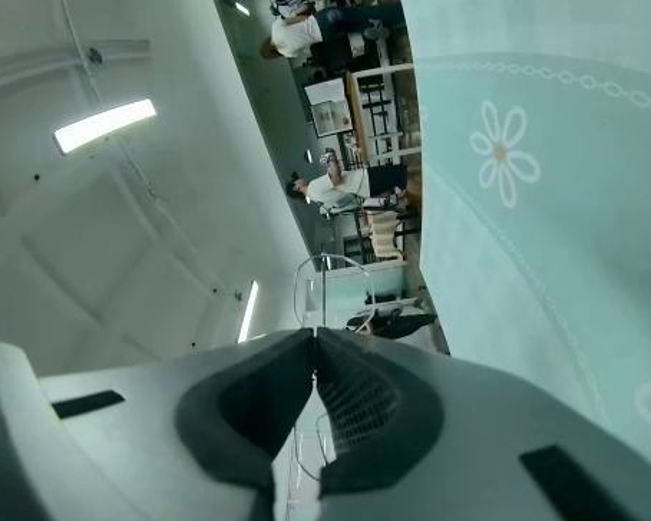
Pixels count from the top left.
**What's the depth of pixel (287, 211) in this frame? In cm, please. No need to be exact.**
Estimated at 405 centimeters.

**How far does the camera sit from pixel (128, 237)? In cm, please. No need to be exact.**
I'd estimate 214 centimeters.

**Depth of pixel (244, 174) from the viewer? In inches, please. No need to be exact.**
Depth: 133 inches.

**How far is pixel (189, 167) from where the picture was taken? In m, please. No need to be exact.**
Its depth is about 3.10 meters.

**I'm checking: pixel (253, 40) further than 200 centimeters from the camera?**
Yes.

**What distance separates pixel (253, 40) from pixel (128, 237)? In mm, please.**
Just about 5626 millimeters.

